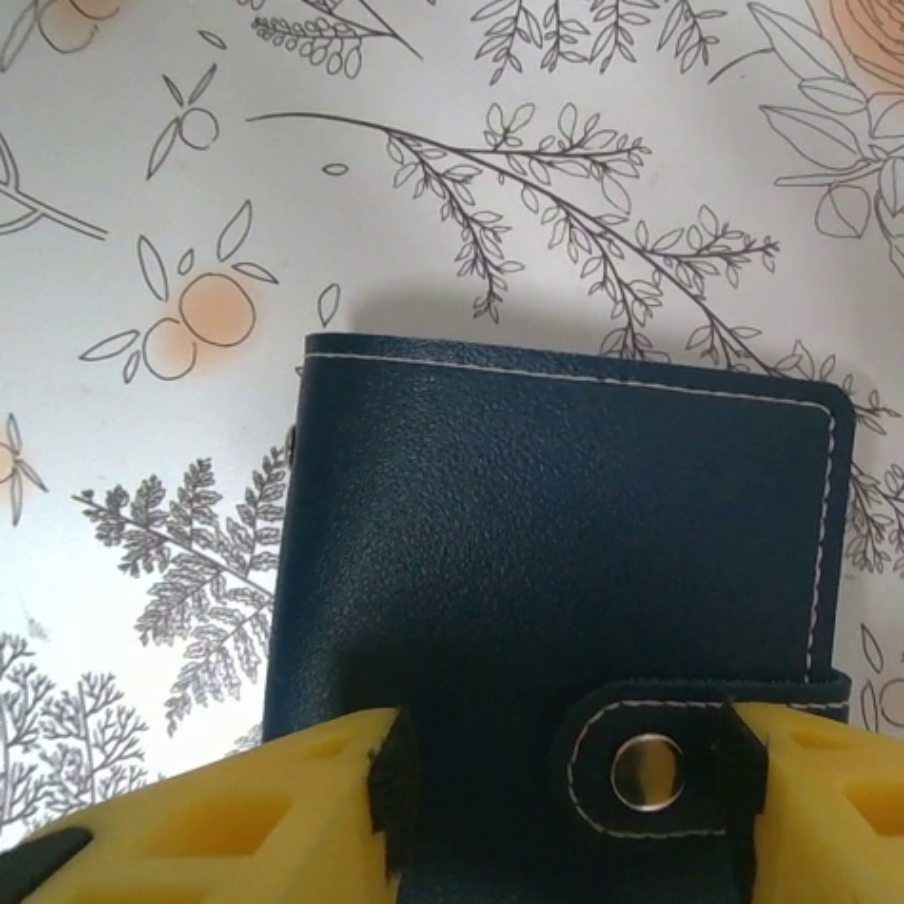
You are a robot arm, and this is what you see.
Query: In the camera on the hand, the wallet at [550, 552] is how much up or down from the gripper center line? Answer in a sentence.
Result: Moving 0.8 inches up aligns it.
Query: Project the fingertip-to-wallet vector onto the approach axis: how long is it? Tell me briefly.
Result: 0.5 inches.
